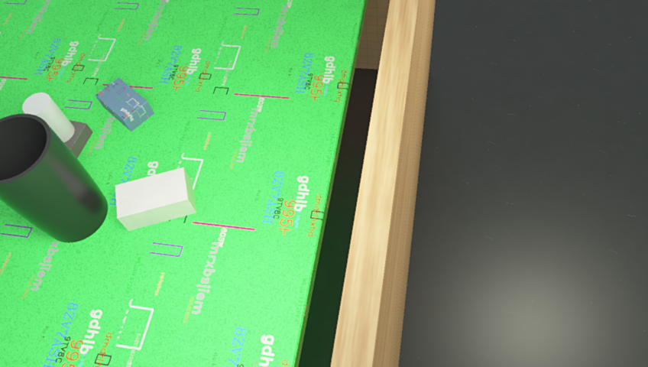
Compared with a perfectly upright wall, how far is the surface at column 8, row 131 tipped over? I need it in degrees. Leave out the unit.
0
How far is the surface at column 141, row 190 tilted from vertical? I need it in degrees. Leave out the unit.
90
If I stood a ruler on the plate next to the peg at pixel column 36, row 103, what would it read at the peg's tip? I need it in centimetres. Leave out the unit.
6.8
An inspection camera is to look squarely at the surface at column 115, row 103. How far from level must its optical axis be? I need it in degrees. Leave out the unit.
90
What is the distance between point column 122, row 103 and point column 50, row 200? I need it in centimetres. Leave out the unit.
21.9
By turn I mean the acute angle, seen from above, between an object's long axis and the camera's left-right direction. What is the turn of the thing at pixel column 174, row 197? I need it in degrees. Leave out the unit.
14
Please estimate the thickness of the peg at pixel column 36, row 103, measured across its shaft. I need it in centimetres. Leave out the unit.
3.9
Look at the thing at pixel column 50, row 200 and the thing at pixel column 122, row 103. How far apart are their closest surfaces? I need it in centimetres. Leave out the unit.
9.9
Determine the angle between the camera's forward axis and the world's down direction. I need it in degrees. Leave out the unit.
31
